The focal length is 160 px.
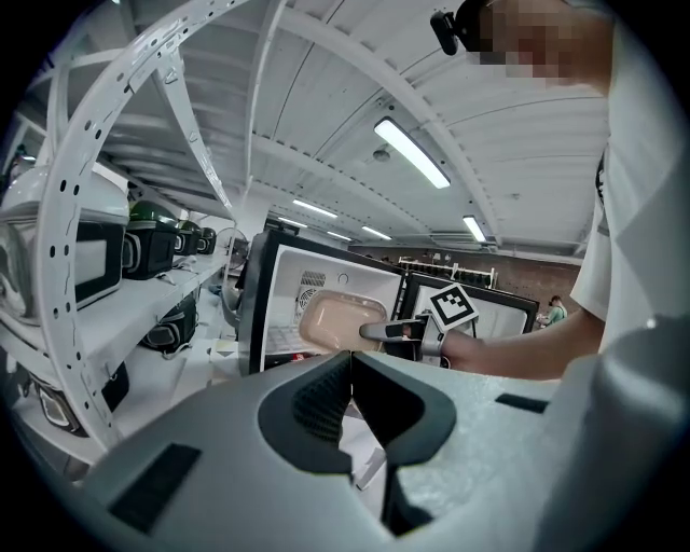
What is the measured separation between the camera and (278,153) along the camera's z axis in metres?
2.152

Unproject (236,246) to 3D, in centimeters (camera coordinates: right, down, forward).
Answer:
(-244.9, -59.0, 319.3)

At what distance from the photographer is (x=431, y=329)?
0.214 meters

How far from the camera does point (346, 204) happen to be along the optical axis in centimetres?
405.5

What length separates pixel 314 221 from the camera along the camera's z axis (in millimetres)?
4636

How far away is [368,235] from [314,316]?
469.3cm

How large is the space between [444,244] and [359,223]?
2508mm

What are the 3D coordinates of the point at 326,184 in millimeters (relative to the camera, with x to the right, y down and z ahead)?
(-451, -1902, 3250)

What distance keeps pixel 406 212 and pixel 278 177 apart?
3166 mm

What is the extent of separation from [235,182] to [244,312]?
1.830 meters

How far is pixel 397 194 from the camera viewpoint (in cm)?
305.2

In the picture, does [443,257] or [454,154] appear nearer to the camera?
[454,154]

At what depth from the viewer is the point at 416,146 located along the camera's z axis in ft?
4.203

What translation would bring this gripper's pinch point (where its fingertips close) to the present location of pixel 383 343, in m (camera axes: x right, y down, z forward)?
(0.056, 0.071, 0.160)

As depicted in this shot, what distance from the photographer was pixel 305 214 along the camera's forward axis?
14.831ft

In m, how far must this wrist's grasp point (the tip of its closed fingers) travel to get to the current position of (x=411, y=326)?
0.163

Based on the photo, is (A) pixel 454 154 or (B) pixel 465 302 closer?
(B) pixel 465 302

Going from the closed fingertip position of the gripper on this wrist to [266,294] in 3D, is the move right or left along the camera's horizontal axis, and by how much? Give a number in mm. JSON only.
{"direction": "left", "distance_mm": 151}

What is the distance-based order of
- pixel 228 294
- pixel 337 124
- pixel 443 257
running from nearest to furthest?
pixel 228 294 < pixel 337 124 < pixel 443 257

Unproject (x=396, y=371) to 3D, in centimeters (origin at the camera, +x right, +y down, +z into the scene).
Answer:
(2.4, 4.9, 7.1)

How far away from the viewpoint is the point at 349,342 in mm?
284

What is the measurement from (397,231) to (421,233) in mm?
784

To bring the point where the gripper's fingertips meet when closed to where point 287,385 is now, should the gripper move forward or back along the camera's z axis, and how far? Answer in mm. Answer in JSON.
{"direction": "back", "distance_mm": 52}

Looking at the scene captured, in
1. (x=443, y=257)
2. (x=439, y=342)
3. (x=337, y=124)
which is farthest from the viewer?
(x=443, y=257)

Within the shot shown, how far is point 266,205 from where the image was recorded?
419.5cm

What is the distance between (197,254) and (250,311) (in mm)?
1295

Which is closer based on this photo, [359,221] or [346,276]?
[346,276]
